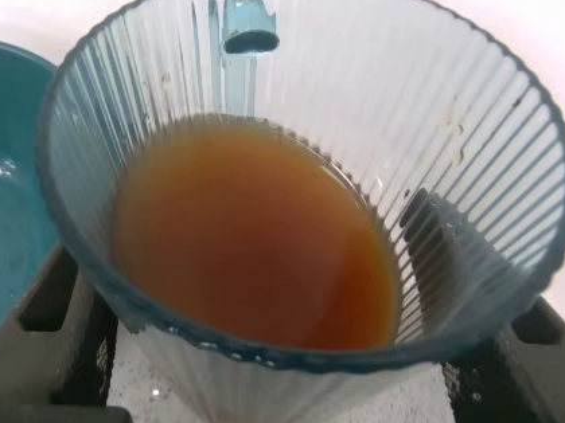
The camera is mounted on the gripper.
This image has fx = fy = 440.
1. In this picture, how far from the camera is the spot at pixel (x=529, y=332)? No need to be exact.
9 centimeters
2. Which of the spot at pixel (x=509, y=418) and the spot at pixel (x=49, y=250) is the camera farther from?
The spot at pixel (x=49, y=250)
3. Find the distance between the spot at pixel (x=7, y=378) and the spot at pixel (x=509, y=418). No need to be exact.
8 centimeters
